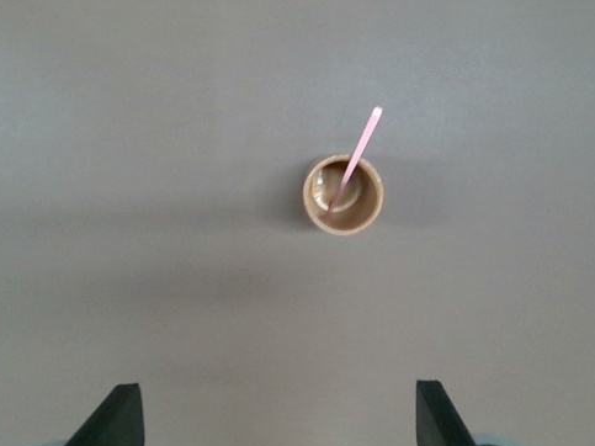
Question: how should u move the fingers to reach the cup seen at 366,197 (side, height, depth)
In cm, please. Return JSON. Use signs: + is right and up and forward.
Answer: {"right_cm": 8, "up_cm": 4, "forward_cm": 39}

